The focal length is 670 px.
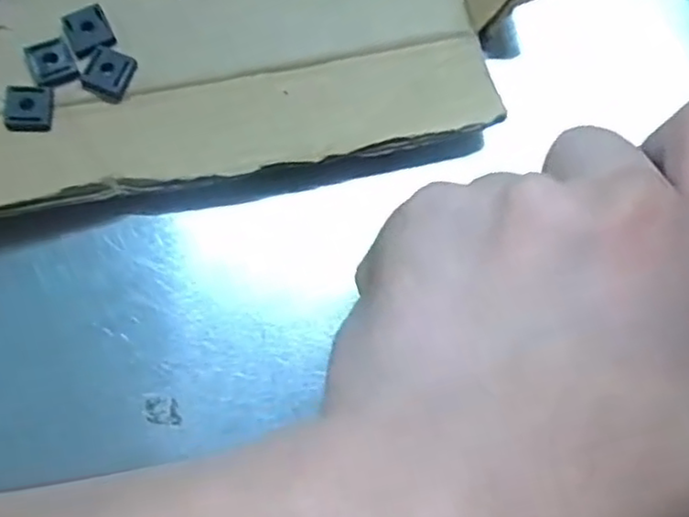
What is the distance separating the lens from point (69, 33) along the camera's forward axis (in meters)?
0.201

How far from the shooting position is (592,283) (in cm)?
12.8

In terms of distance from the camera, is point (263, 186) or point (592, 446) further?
point (263, 186)

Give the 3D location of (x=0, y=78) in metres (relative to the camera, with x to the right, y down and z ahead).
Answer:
(-0.104, -0.055, 0.196)

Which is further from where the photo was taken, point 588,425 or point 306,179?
point 306,179

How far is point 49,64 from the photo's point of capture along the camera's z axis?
0.199 m

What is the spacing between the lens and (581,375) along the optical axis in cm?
12.6

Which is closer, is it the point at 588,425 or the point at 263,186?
the point at 588,425

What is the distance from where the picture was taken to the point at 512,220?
0.437ft

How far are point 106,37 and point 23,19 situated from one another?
0.088 ft

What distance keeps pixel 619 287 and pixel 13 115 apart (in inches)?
6.62

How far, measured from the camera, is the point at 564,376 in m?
0.125

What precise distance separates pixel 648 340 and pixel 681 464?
0.092ft

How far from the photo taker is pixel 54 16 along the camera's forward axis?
0.202 metres

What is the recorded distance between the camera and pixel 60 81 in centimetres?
19.9

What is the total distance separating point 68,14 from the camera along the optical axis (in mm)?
202

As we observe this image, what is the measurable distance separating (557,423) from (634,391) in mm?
16

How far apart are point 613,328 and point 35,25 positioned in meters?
0.183

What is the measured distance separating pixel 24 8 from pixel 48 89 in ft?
0.094

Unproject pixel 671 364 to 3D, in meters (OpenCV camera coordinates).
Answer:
(0.061, 0.020, 0.130)

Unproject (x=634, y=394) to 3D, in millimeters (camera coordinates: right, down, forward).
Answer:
(54, 25, 129)
